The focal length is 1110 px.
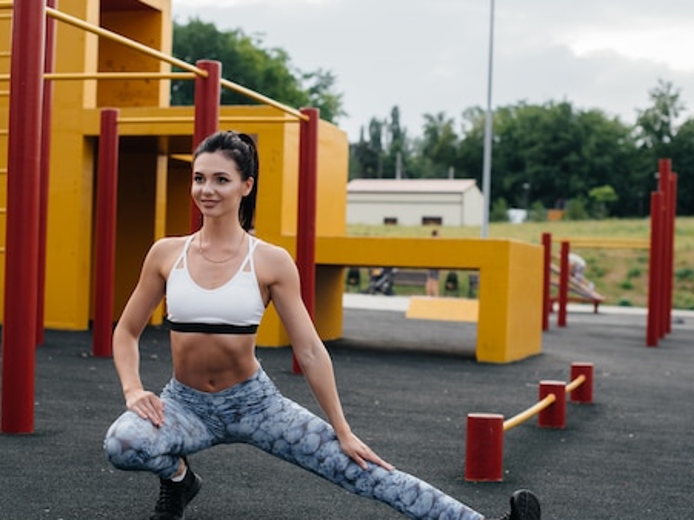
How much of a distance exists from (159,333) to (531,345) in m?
4.24

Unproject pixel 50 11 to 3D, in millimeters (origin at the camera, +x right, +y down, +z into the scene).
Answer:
(-1533, -1283, 5706)

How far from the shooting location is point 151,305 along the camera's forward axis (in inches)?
148

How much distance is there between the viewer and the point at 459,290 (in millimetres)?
30275

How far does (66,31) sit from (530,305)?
624cm

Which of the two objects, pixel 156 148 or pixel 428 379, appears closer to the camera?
pixel 428 379

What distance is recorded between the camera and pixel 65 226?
12.9 metres

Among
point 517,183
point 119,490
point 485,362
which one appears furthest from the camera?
point 517,183

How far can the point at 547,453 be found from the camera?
5.99 meters

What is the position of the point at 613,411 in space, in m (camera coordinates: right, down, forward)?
(1.89, 1.08, 7.92)

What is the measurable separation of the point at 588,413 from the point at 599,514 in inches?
131

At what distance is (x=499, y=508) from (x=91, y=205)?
9549 mm

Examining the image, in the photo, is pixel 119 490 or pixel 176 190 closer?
pixel 119 490

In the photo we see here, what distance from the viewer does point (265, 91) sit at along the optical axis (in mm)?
59694

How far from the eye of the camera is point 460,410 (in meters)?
7.66

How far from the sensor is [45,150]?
32.2ft

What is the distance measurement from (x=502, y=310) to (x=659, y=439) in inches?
178

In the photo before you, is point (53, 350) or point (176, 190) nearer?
point (53, 350)

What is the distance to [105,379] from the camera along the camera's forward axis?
8102 millimetres

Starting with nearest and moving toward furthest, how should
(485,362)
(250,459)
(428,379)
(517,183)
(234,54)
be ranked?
(250,459)
(428,379)
(485,362)
(234,54)
(517,183)

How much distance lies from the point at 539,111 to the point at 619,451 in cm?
7555

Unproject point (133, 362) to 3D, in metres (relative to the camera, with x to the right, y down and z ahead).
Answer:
(-0.71, 0.34, 3.68)

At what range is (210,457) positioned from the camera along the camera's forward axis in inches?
208
